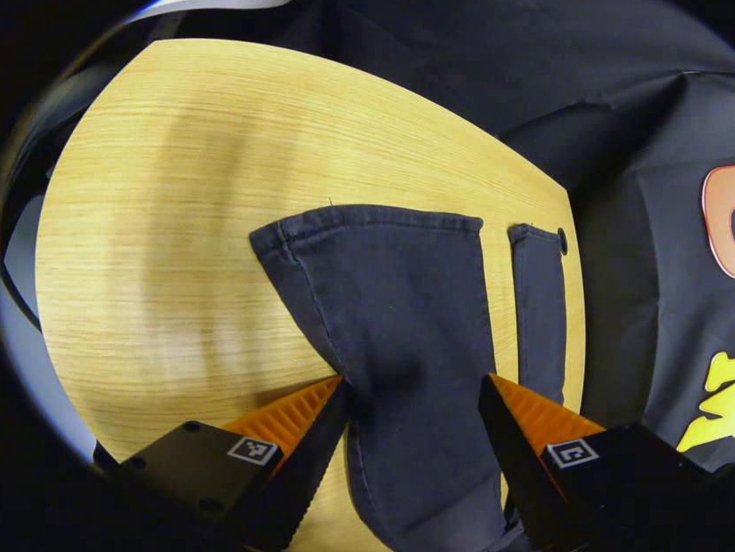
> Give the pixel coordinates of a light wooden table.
(196,212)
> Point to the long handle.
Not found.
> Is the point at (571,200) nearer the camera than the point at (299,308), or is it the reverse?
The point at (299,308).
